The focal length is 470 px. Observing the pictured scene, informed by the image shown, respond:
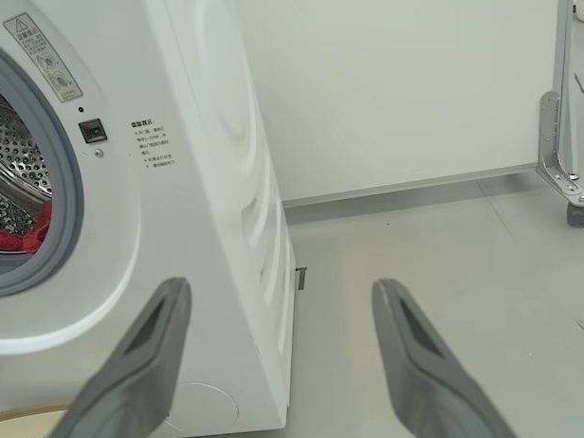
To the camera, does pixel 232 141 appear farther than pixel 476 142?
No

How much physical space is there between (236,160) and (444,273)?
0.491m

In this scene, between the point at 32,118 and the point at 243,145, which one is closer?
the point at 32,118

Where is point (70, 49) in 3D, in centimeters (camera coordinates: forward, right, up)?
(38.3, -18.3, 14.0)

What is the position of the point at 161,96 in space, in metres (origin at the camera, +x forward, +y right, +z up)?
(0.389, -0.108, 0.102)

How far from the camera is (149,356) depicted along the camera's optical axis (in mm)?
83

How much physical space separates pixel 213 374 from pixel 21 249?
0.285 meters

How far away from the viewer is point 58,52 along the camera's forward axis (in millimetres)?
386

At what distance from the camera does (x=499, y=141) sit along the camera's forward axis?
1000mm

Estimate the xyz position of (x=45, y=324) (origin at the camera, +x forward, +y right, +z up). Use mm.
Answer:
(532, -294, -126)

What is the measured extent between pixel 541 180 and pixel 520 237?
9.74 inches

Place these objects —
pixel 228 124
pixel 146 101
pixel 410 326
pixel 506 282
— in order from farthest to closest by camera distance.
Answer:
pixel 506 282 → pixel 228 124 → pixel 146 101 → pixel 410 326

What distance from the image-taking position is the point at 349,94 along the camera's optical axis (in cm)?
95.2

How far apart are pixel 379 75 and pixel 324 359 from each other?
0.551 metres

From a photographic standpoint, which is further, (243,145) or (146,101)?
(243,145)

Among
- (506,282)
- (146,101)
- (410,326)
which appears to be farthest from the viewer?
(506,282)

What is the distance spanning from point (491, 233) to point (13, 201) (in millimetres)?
869

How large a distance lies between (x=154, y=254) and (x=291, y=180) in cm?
62.0

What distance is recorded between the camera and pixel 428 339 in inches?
3.71

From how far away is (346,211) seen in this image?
1.124 m

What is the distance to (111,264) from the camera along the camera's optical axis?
0.488 meters

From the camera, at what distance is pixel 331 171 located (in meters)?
1.042

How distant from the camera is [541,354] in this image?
66.8 centimetres
